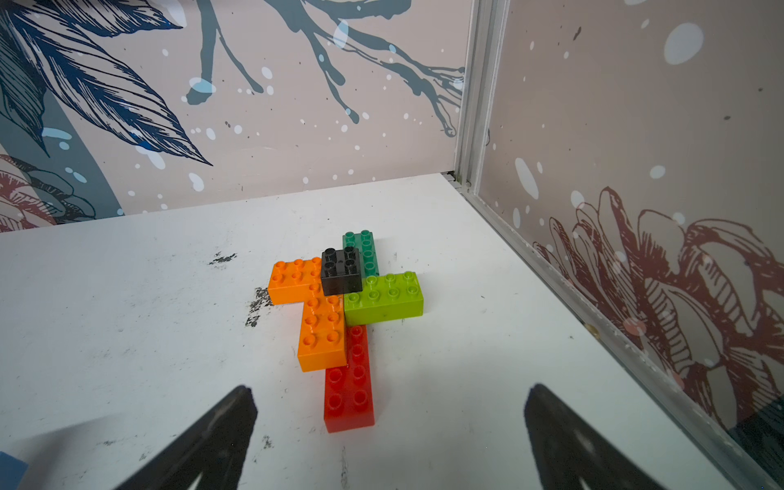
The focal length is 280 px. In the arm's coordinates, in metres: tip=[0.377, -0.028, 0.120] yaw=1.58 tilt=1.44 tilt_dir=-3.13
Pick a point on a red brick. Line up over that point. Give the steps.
Red brick: at (348, 390)
Going straight down, the gripper lands: below the picture
Offset right in the picture ≈ -0.032 m
Offset up in the picture ≈ 0.051 m
Picture right, in the arm's axes = (cos(yaw), sin(yaw)) = (cos(1.58), sin(1.58)) = (-0.009, 1.000)
Picture up, in the arm's axes = (-sin(yaw), cos(yaw)) = (-1.000, -0.009)
Move = offset right × picture right + offset up × picture up = -0.032 × (-0.009, 1.000) + 0.051 × (-1.000, -0.009) = (-0.051, -0.032) m
Goal = tip + move = (0.377, -0.028) + (-0.051, -0.032) = (0.326, -0.060) m
Distance to move = √((-0.051)² + (-0.032)²) = 0.060 m
Lined up before the move (within 0.02 m)? 0.060 ≥ 0.02, so no
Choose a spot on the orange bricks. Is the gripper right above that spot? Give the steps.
Orange bricks: at (323, 335)
Going straight down, the gripper lands: below the picture
Offset right in the picture ≈ -0.050 m
Offset up in the picture ≈ 0.076 m
Picture right, in the arm's axes = (cos(yaw), sin(yaw)) = (cos(1.58), sin(1.58)) = (-0.009, 1.000)
Picture up, in the arm's axes = (-sin(yaw), cos(yaw)) = (-1.000, -0.009)
Move = offset right × picture right + offset up × picture up = -0.050 × (-0.009, 1.000) + 0.076 × (-1.000, -0.009) = (-0.076, -0.051) m
Goal = tip + move = (0.377, -0.028) + (-0.076, -0.051) = (0.301, -0.079) m
Distance to move = √((-0.076)² + (-0.051)²) = 0.092 m
Lined up (within 0.02 m)? 0.092 ≥ 0.02, so no
